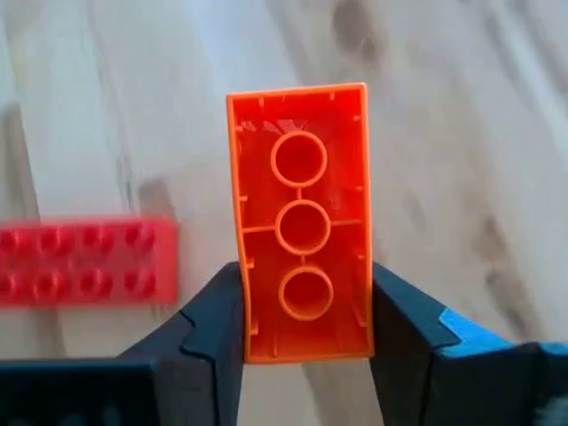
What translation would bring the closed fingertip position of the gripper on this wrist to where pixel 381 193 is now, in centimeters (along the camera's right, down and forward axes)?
(3.3, -2.6, 4.3)

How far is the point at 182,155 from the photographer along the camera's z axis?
15.9cm

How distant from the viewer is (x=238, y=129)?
0.299ft

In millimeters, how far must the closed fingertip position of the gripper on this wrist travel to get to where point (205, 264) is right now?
54

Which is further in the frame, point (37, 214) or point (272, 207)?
point (37, 214)

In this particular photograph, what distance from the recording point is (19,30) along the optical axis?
0.580 feet

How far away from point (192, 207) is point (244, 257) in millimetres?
73

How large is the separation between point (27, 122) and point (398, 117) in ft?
0.53

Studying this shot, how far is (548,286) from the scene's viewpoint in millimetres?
143

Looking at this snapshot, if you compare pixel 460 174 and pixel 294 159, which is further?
pixel 460 174

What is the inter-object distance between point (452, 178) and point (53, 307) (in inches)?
6.51

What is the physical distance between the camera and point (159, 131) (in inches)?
6.35

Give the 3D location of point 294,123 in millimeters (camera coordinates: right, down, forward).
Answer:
(2, -21, 91)

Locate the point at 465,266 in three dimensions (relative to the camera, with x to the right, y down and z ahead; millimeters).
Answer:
(67, 20, 146)

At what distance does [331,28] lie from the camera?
0.17 m

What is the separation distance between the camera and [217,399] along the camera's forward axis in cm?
7.0

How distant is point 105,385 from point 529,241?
0.510ft

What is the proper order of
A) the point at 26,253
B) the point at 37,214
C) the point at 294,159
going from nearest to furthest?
the point at 294,159 → the point at 26,253 → the point at 37,214

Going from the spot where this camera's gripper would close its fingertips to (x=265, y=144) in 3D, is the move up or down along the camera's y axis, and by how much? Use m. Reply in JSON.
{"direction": "up", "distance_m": 0.035}

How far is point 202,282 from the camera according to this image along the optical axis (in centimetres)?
14.8

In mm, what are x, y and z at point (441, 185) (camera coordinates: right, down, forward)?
(61, -11, 152)

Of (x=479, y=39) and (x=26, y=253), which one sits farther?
(x=479, y=39)

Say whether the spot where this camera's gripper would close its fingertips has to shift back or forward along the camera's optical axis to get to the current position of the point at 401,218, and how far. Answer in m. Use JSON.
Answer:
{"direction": "forward", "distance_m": 0.040}

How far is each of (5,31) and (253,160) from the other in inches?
6.74

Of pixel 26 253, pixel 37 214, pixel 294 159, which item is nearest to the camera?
pixel 294 159

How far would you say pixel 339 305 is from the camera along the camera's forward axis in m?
0.09
